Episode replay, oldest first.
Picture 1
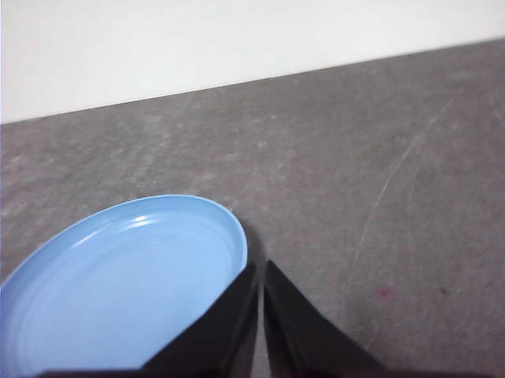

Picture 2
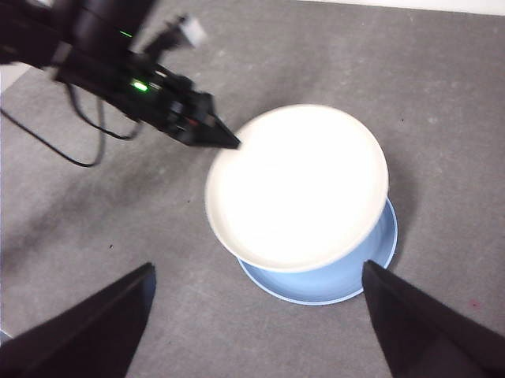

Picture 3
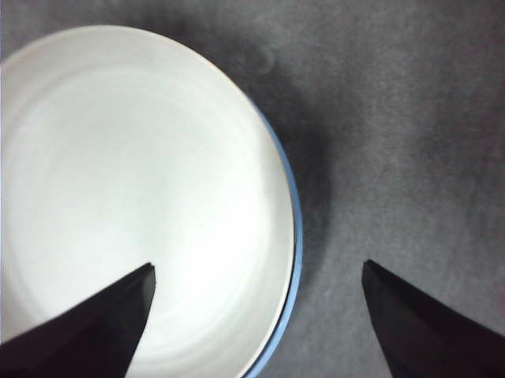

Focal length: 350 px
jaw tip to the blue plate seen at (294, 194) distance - 0.053 m
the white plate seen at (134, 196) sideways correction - Left 0.077 m
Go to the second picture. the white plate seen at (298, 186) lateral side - Right
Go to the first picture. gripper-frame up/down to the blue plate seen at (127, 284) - Down 0.107 m
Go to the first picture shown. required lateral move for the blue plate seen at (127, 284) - Left
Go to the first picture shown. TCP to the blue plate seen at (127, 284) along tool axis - 0.139 m
